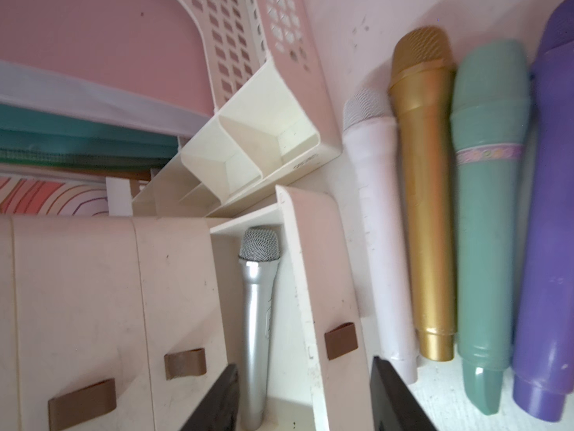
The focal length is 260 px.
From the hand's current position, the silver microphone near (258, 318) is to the left.
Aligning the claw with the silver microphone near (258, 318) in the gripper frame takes 59 mm left and 148 mm down.
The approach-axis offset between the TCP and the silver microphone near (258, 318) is 179 mm.
